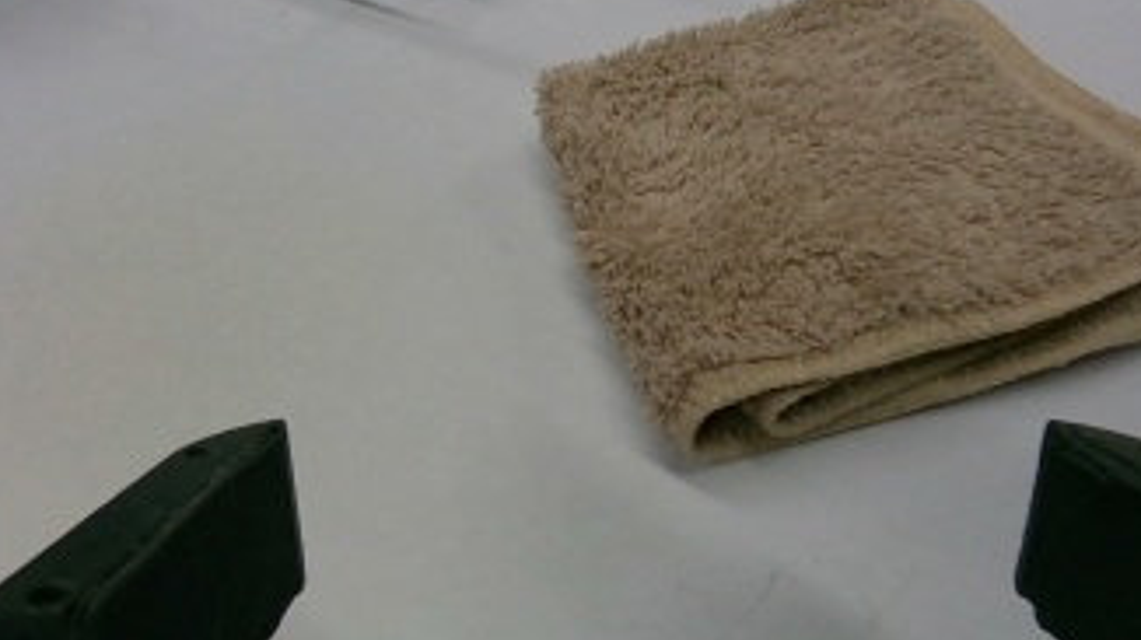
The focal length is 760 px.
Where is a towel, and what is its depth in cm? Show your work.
Location: (876, 201)
Endpoints: (590, 277), (1138, 119)
Size in the image = √((1138 - 590)² + (277 - 119)²) = 570 px
Real size ≈ 13.5 cm
Depth = focal length × real size / size in the image = 760 × 13.5 / 570 = 18.0 cm
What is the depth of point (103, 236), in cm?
24.0
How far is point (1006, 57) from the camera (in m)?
0.19
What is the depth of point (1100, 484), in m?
0.08
